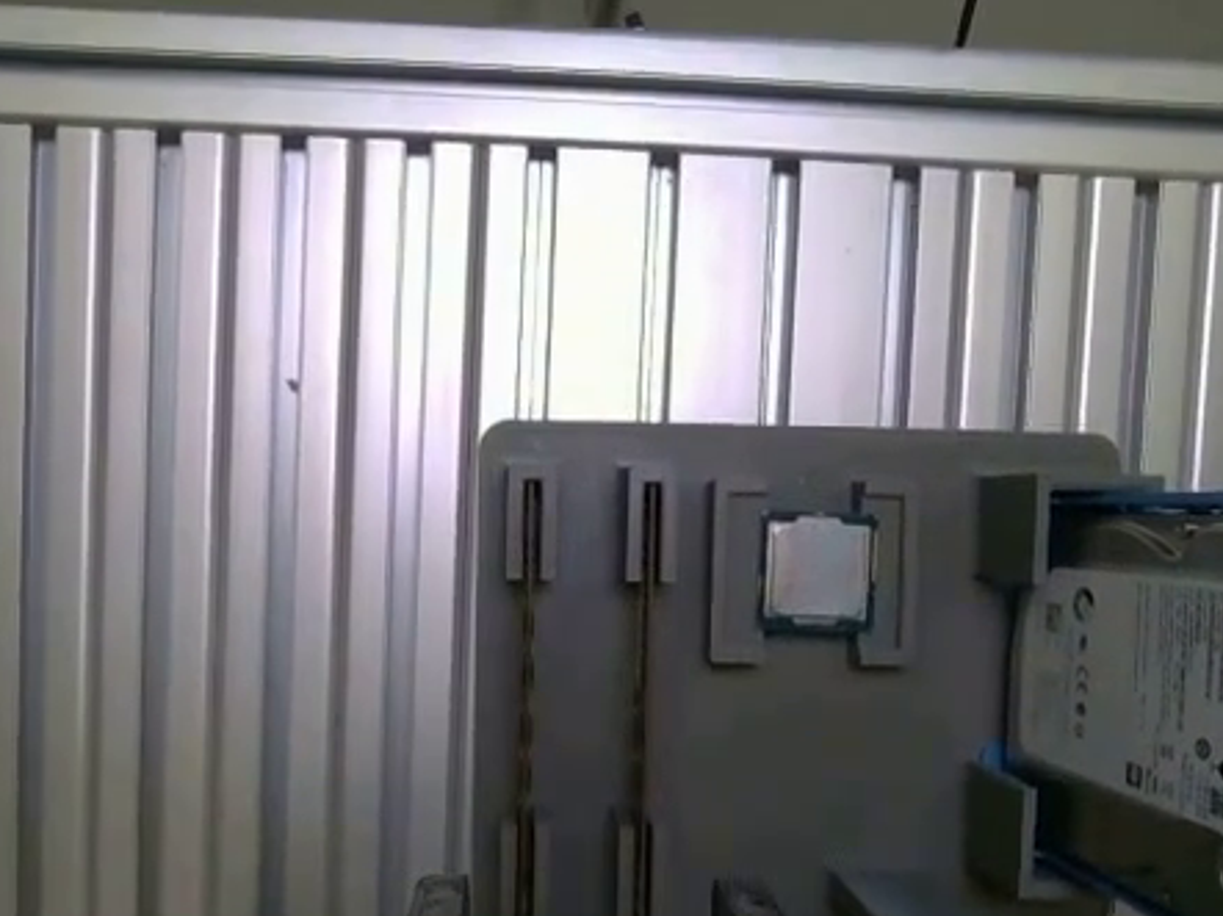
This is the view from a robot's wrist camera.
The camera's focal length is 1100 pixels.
Question: To push the ram at (524, 698) away from the blue-framed silver hard drive at (1188, 698), which side of the ram at (524, 698) does my hand go on, right or left, from the camera's view?
Answer: Right.

Question: To avoid crossing, the arm entering from the image's left edge should take which object, the small square silver processor at (820, 565) or the ram at (524, 698)?
Answer: The ram.

Question: To centre the small square silver processor at (820, 565) by extending the frame, which side should I extend, right or left?
Answer: Right.

